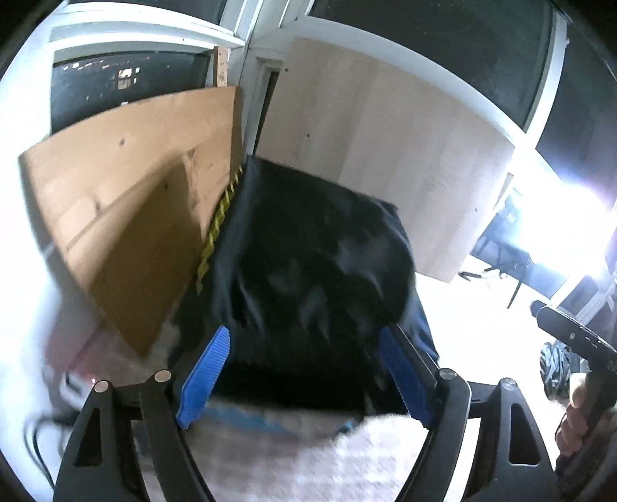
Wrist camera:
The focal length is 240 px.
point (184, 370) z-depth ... 2.7 in
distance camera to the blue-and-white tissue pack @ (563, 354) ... blue-and-white tissue pack not found
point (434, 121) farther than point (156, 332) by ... 3.3 in
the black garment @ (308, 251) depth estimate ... 8.0 in
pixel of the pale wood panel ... (385, 161)
